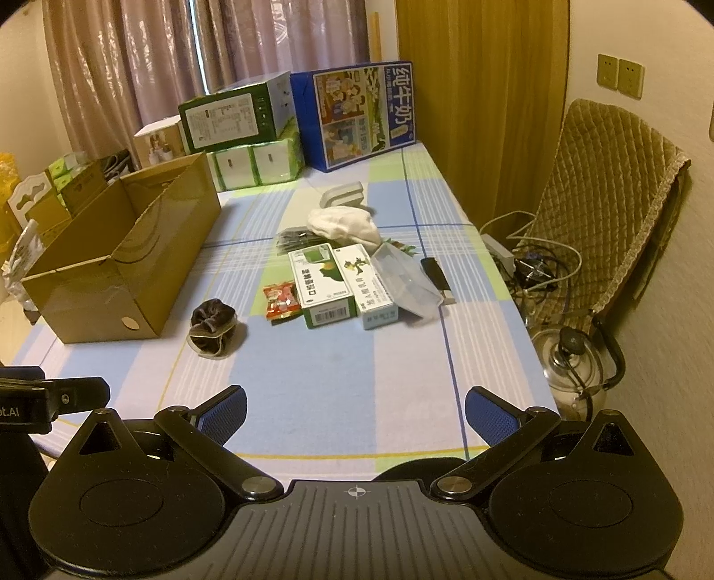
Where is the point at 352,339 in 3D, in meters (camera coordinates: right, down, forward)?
(-0.003, 0.032, 0.350)

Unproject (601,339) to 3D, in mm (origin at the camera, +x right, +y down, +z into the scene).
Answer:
(475, 58, 518)

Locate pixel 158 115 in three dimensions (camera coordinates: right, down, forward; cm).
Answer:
(-105.9, -104.4, 134.3)

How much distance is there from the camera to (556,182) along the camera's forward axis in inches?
30.40

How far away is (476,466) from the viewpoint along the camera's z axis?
63 mm

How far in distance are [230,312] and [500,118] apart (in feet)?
2.88

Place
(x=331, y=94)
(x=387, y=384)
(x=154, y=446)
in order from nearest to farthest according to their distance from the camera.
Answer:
(x=154, y=446), (x=387, y=384), (x=331, y=94)

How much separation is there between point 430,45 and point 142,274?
0.82 metres

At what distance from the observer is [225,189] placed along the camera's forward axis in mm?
676

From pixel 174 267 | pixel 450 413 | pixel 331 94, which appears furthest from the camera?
pixel 331 94

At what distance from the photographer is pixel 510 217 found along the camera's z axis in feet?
3.24

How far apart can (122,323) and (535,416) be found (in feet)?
1.44

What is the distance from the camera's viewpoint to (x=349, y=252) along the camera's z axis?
16.55 inches

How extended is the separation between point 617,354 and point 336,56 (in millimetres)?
1625

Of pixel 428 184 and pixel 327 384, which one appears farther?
pixel 428 184

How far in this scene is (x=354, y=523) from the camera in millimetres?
48

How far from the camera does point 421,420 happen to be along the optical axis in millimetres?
276

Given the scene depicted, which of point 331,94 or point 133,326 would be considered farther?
point 331,94

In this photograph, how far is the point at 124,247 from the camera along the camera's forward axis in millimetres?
306

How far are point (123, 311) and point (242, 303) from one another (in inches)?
6.14

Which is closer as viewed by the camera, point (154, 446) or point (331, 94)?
point (154, 446)

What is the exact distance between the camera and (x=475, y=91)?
2.354 ft

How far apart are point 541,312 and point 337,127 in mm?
681
